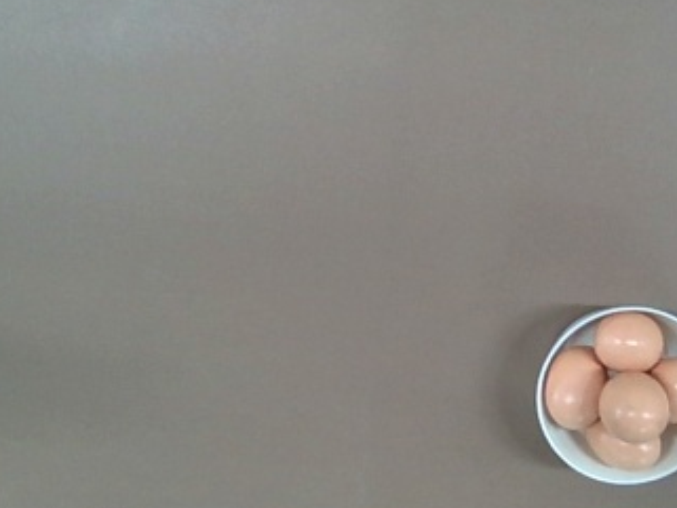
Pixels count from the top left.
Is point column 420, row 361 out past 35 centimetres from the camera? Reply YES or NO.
YES
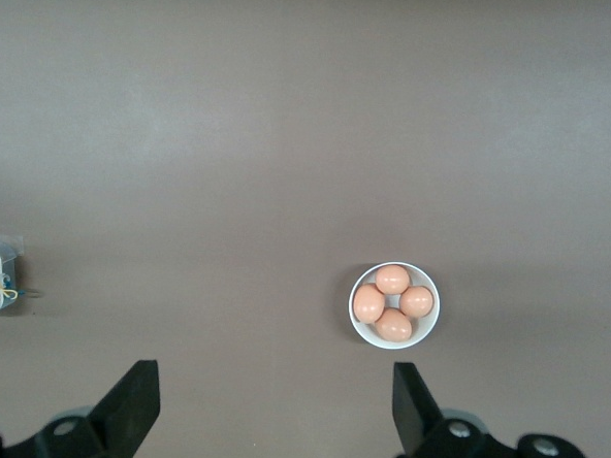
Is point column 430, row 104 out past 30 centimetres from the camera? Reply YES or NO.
YES
